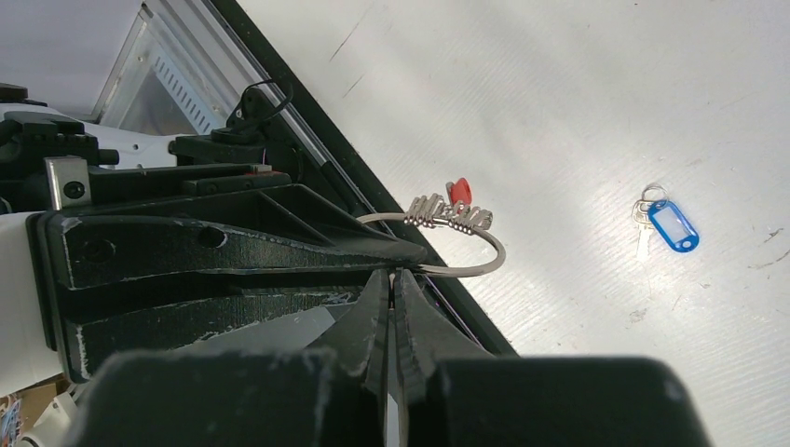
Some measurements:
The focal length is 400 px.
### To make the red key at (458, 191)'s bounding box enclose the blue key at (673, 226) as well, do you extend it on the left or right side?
right

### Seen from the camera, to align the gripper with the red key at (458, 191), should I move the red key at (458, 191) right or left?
left

